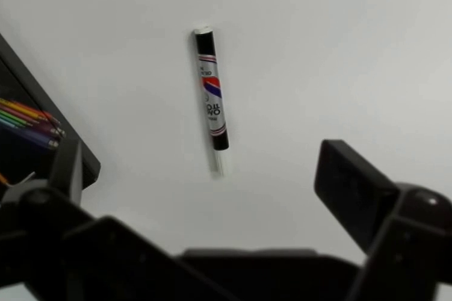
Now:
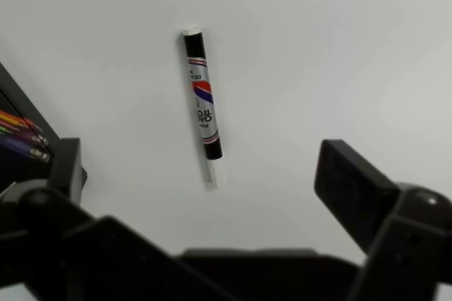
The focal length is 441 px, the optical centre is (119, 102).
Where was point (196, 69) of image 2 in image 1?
[206, 66]
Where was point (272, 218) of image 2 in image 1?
[273, 204]
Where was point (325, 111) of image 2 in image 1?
[324, 105]
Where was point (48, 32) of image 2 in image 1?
[66, 30]
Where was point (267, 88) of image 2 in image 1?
[271, 84]
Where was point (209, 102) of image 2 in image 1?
[218, 96]
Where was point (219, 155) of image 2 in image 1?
[226, 146]
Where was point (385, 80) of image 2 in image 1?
[380, 77]
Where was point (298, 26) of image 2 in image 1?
[302, 26]
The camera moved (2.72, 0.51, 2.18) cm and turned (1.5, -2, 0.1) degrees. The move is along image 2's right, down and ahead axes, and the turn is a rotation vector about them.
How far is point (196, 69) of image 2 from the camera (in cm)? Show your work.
Match in image 1: (206, 66)
Lens distortion: small
Corrected for the turn = (206, 66) rotated by (-1.5, 2, -0.1) degrees = (222, 77)
Shift in x = 222 - 196 = 26 px
Pixels from centre = 222 - 119 = 103 px
Depth = (focal length * move right - pixels from centre * move ahead) / shift = (441 * 2.72 - 103 * 2.18) / 26 = (1199.52 - 224.54) / 26 = 974.98 / 26 = 37.5 cm
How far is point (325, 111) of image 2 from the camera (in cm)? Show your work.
Match in image 1: (324, 105)
Lens distortion: small
Corrected for the turn = (324, 105) rotated by (-1.5, 2, -0.1) degrees = (343, 116)
Shift in x = 343 - 325 = 18 px
Pixels from centre = 343 - 119 = 224 px
Depth = (focal length * move right - pixels from centre * move ahead) / shift = (441 * 2.72 - 224 * 2.18) / 18 = (1199.52 - 488.32) / 18 = 711.2 / 18 = 39.5 cm
